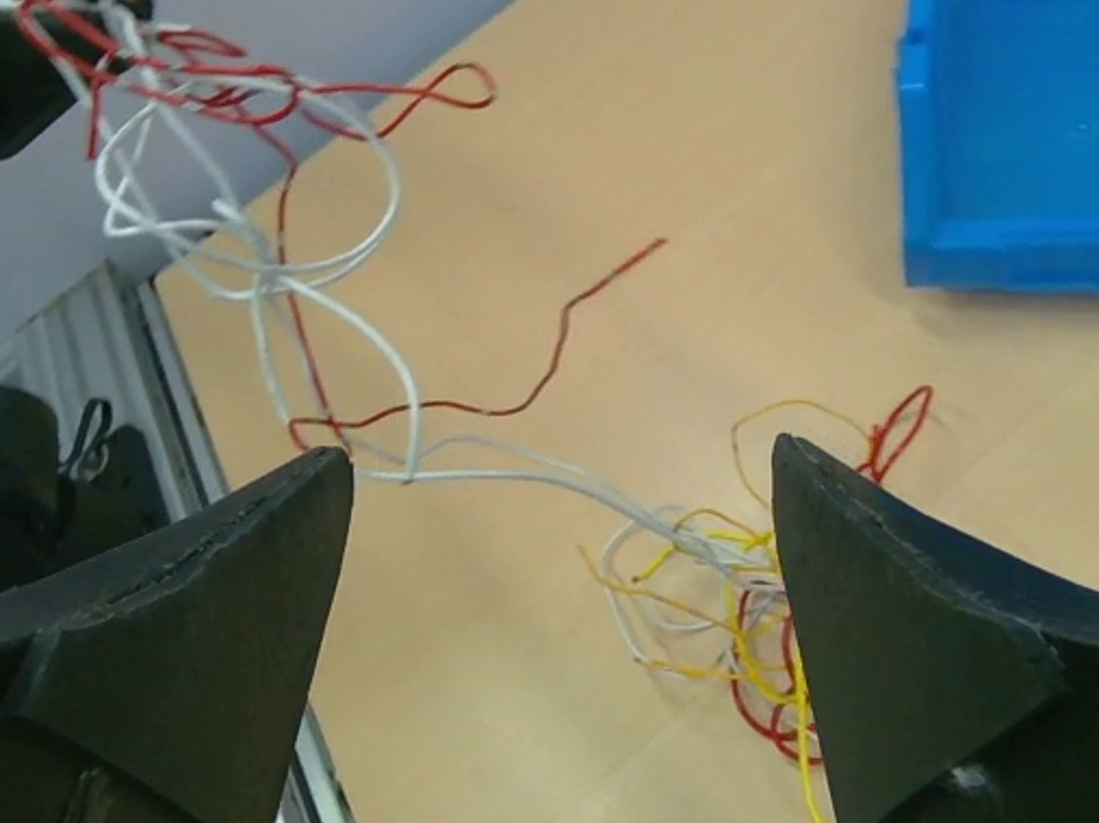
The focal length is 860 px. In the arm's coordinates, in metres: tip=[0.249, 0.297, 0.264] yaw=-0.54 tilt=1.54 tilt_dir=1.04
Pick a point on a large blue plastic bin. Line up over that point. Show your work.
Large blue plastic bin: pixel (1089, 50)
Where the gripper would land: (790, 756)
Offset right in the picture ~ 0.210 m
Offset up in the picture ~ 0.321 m
Picture right, in the arm's axes = (cos(yaw), sin(yaw)) = (cos(-0.54), sin(-0.54)) = (0.858, -0.514)
Picture up, in the arm's axes = (-sin(yaw), cos(yaw)) = (0.514, 0.858)
Move = offset right * picture right + offset up * picture up = 0.210 * (0.858, -0.514) + 0.321 * (0.514, 0.858) = (0.345, 0.167) m
Goal = tip + move = (0.249, 0.297) + (0.345, 0.167) = (0.594, 0.464) m
Distance to move = sqrt(0.345**2 + 0.167**2) = 0.383 m
Lined up before the move (within 0.02 m)? 0.383 >= 0.02, so no
